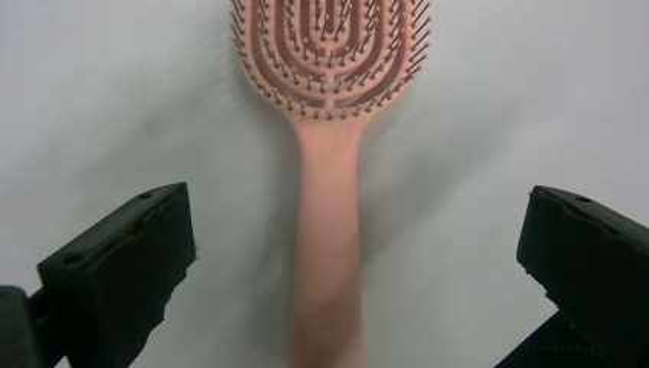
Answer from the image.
Input: Looking at this photo, what's the depth of pixel (308,338)? Measure in centimeters. No need to be exact.
Output: 10 cm
Input: Guess how far pixel (185,215) is from the lens. Measure in centimeters. No need to be exact.
Output: 9 cm
Input: Report the depth value at pixel (423,207). Measure in centimeters. No need to be exact.
Output: 15 cm
Input: Which is at a greater distance from the camera, pixel (599,223) or pixel (492,250)?
Output: Pixel (492,250)
Input: Camera distance of pixel (46,39)? Measure in centimeters. No need to be exact.
Output: 13 cm
Input: Between pixel (492,250) and pixel (308,338), what's the distance? Measure in centimeters. No need to be exact.
Output: 9 cm
Input: how far pixel (599,223) from pixel (286,216)
Measure in centimeters. No need to be exact.
Output: 10 cm
Input: Please tell me the depth of pixel (286,216) as seen from the camera. Measure in centimeters. No need to be exact.
Output: 14 cm
